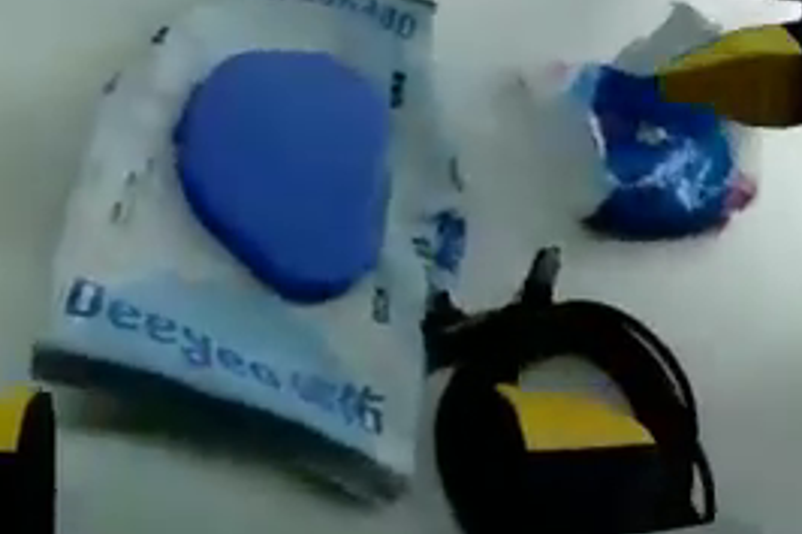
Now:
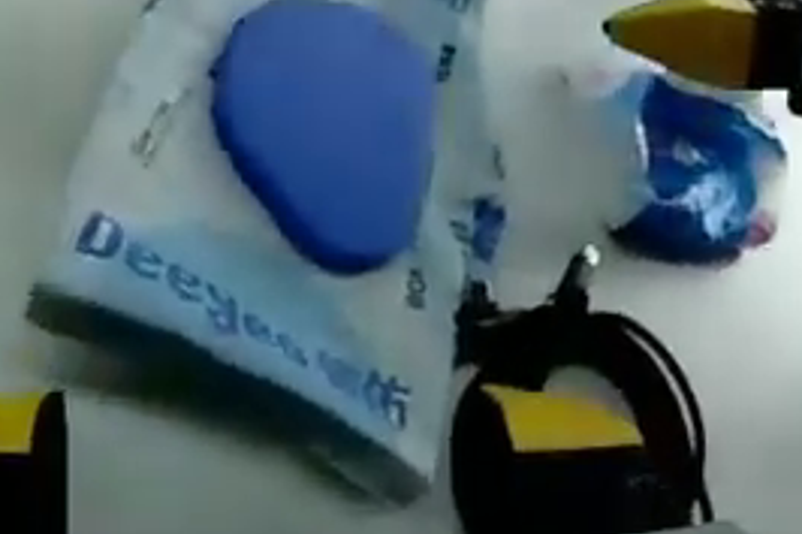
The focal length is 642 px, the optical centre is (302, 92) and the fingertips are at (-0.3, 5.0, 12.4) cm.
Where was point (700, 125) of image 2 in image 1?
[663, 104]
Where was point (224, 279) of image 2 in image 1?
[198, 320]
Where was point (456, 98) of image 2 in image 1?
[410, 121]
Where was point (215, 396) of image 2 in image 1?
[199, 423]
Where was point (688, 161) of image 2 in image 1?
[653, 140]
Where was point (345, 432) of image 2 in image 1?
[325, 444]
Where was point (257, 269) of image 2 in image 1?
[228, 308]
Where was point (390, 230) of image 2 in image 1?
[353, 256]
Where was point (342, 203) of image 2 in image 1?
[305, 238]
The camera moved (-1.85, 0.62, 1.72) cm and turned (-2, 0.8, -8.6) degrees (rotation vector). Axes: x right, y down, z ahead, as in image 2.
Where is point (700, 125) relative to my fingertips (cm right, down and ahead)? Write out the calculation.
In image 1: (663, 104)
Lens distortion: too large to triangulate
Depth ≈ 25.9 cm
Right of the camera ≈ 18.7 cm
Down from the camera ≈ 1.5 cm
Offset = (right, down, depth) - fingertips = (18.7, 1.5, 25.9) - (-0.3, 5.0, 12.4) = (19.0, -3.5, 13.5) cm
Between the fingers? no
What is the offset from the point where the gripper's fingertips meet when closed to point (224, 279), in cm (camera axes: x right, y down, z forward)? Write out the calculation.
In image 1: (198, 320)
Lens distortion: too large to triangulate
Depth ≈ 13.7 cm
Right of the camera = (x - centre x) × depth / focal length = (224 - 302) × 13.7 / 642 = -1.7 cm
Down from the camera = (y - centre y) × depth / focal length = (279 - 92) × 13.7 / 642 = 4.0 cm
Offset = (right, down, depth) - fingertips = (-1.7, 4.0, 13.7) - (-0.3, 5.0, 12.4) = (-1.4, -1.0, 1.3) cm
Between the fingers? maybe
